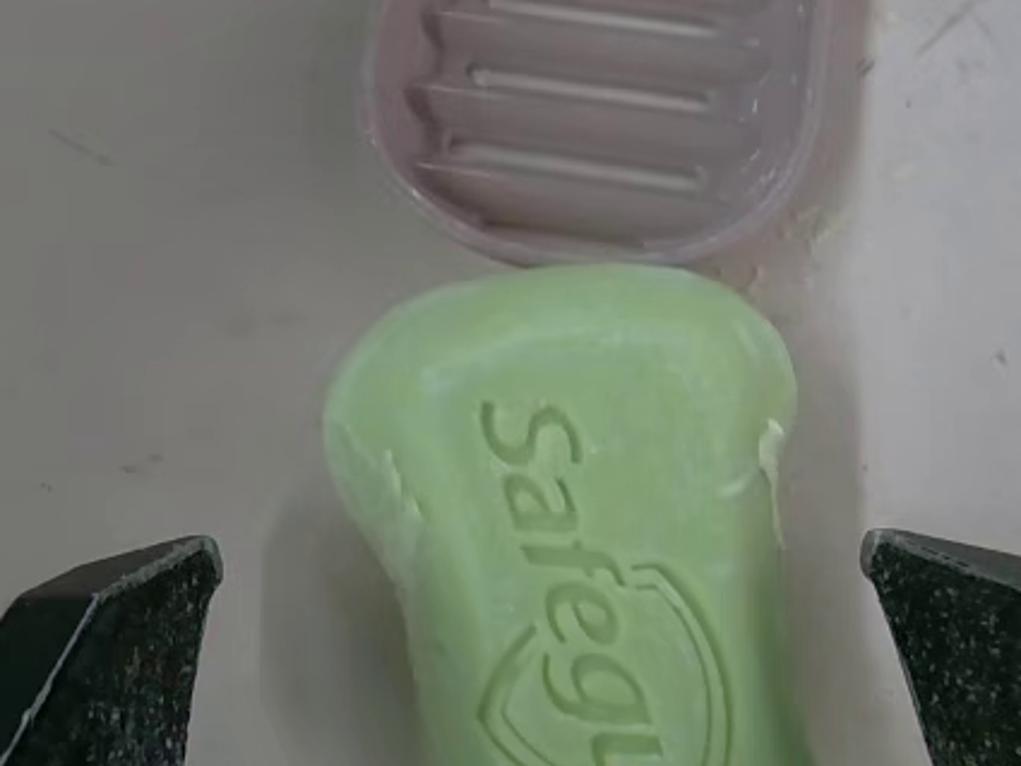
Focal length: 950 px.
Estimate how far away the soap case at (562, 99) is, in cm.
12.7
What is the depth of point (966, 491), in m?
0.112
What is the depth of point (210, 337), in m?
0.118
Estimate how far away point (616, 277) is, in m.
0.095
